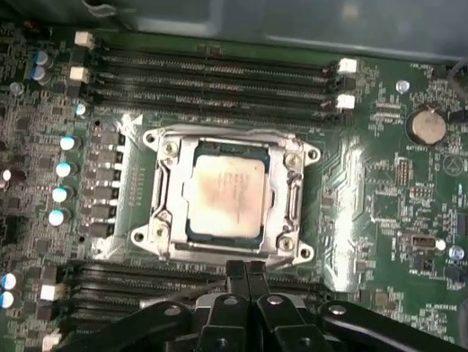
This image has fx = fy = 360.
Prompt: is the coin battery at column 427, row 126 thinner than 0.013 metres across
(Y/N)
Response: N

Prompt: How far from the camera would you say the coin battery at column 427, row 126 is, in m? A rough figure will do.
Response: The camera is 0.20 metres from the coin battery at column 427, row 126.

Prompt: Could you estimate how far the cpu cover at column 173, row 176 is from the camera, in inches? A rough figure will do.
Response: Close to 8 inches.

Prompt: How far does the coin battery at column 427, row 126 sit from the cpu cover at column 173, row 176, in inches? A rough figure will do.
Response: approx 6 inches

